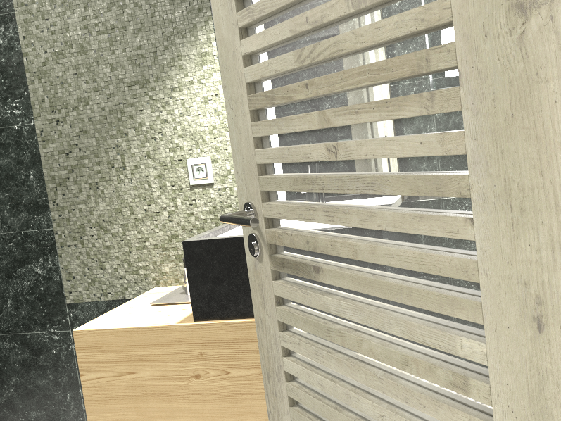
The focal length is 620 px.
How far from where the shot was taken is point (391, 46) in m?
1.03

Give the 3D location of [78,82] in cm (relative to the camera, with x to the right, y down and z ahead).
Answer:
(-100, -65, 323)

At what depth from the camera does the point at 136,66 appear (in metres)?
3.12

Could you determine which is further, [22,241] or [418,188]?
[22,241]

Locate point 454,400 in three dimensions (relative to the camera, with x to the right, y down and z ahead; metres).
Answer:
(0.30, 0.33, 1.04)

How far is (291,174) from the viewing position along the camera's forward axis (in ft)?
4.66

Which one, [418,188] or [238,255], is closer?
[418,188]

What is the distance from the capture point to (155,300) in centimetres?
293

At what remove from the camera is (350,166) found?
1.20 metres

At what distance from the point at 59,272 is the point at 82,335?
88cm

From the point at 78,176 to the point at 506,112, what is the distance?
9.32 feet

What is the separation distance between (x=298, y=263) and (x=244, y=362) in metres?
1.14

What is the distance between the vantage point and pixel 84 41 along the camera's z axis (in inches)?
126

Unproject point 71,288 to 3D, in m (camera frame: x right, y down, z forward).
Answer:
(-1.08, 0.41, 3.43)

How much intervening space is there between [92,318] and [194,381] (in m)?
1.10

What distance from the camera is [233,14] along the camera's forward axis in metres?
1.50

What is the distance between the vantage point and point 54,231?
3.41m

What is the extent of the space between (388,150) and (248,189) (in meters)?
0.60

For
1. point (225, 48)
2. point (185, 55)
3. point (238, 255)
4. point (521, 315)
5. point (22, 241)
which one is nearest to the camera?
point (521, 315)

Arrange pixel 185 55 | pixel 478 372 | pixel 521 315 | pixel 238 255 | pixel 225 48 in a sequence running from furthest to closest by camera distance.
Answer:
pixel 185 55, pixel 238 255, pixel 225 48, pixel 478 372, pixel 521 315

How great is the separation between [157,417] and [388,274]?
1763mm

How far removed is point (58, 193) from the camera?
337 centimetres

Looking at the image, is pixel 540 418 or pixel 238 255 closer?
pixel 540 418
